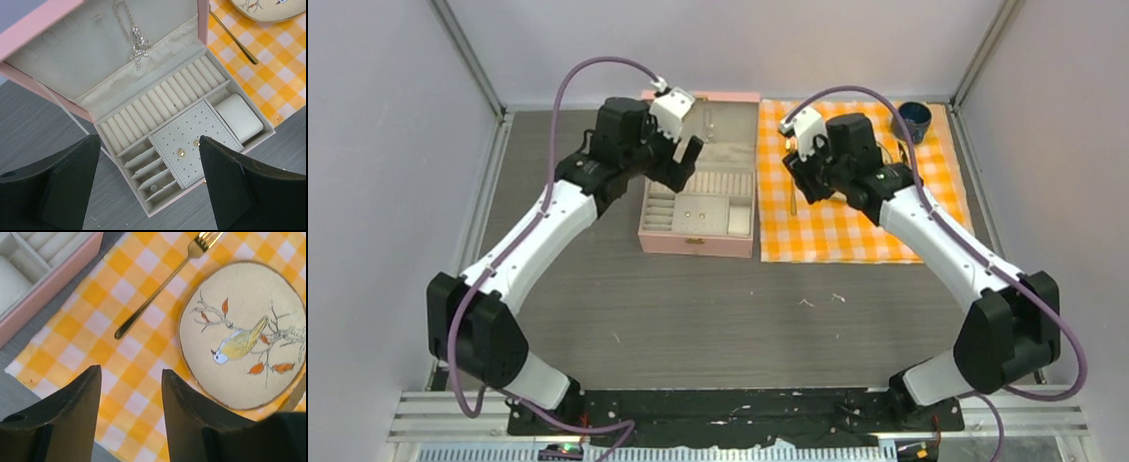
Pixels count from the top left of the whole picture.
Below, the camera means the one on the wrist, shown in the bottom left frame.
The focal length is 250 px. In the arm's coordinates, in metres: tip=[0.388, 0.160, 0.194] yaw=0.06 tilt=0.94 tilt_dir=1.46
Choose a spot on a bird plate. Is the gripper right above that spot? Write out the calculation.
Bird plate: pixel (243, 334)
Spot straight below the gripper: (100, 362)
Error right in the picture ≈ 0.197 m
Error up in the picture ≈ 0.038 m
Picture right, in the arm's axes = (cos(yaw), sin(yaw)) = (cos(0.06), sin(0.06)) = (0.998, 0.060)
Picture up, in the arm's axes = (-sin(yaw), cos(yaw)) = (-0.060, 0.998)
Move = error right * picture right + error up * picture up = 0.197 * (0.998, 0.060) + 0.038 * (-0.060, 0.998) = (0.194, 0.050) m
Goal = tip + move = (0.388, 0.160) + (0.194, 0.050) = (0.582, 0.210) m
Length of the move = sqrt(0.194^2 + 0.050^2) = 0.200 m
Lined up (within 0.02 m)? 0.200 >= 0.02, so no
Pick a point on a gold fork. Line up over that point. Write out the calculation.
Gold fork: pixel (169, 276)
Spot straight below the gripper: (100, 362)
Error right in the picture ≈ 0.089 m
Error up in the picture ≈ 0.114 m
Picture right, in the arm's axes = (cos(yaw), sin(yaw)) = (cos(0.06), sin(0.06)) = (0.998, 0.060)
Picture up, in the arm's axes = (-sin(yaw), cos(yaw)) = (-0.060, 0.998)
Move = error right * picture right + error up * picture up = 0.089 * (0.998, 0.060) + 0.114 * (-0.060, 0.998) = (0.082, 0.119) m
Goal = tip + move = (0.388, 0.160) + (0.082, 0.119) = (0.470, 0.279) m
Length of the move = sqrt(0.082^2 + 0.119^2) = 0.145 m
Lined up to begin with (within 0.02 m)? 0.145 >= 0.02, so no
